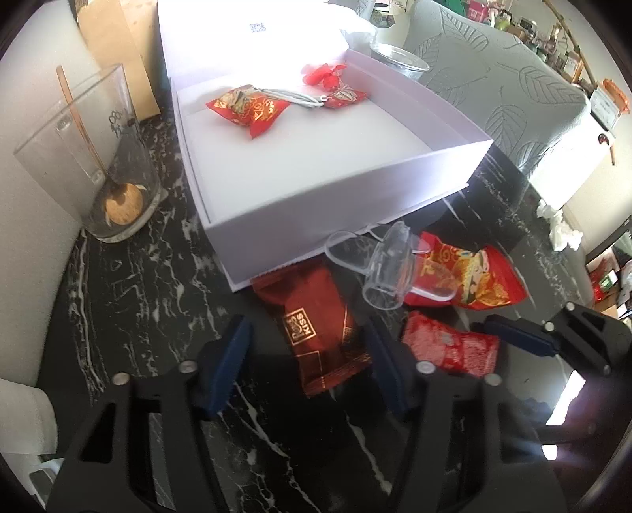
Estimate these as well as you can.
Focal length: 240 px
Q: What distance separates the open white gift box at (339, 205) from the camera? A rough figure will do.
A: 12 centimetres
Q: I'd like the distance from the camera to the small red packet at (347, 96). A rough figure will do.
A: 24 centimetres
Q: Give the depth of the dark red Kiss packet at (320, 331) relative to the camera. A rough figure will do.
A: 12 centimetres
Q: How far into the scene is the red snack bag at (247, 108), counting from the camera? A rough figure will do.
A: 18 centimetres
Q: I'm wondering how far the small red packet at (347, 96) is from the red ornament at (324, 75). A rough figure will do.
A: 4 centimetres
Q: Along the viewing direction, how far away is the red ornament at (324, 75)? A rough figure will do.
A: 24 centimetres
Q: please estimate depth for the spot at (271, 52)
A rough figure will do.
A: 20 centimetres
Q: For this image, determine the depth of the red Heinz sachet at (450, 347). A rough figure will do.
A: 11 centimetres
